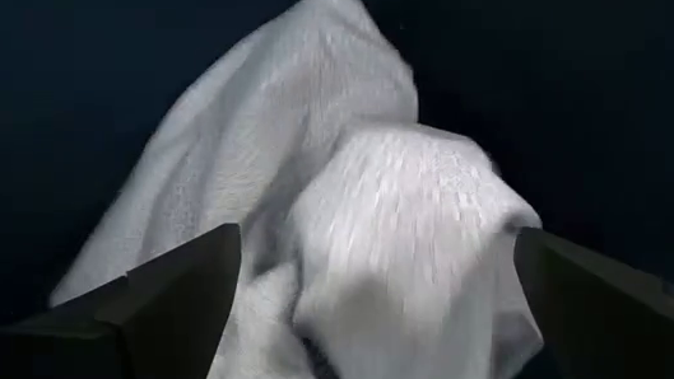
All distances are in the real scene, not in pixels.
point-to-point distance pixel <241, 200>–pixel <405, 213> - 3.7 inches
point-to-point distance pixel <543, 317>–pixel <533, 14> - 8.3 inches
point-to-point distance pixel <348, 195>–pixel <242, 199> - 2.7 inches
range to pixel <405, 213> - 6.9 inches
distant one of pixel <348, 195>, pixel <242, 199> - pixel <242, 199>
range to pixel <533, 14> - 9.4 inches
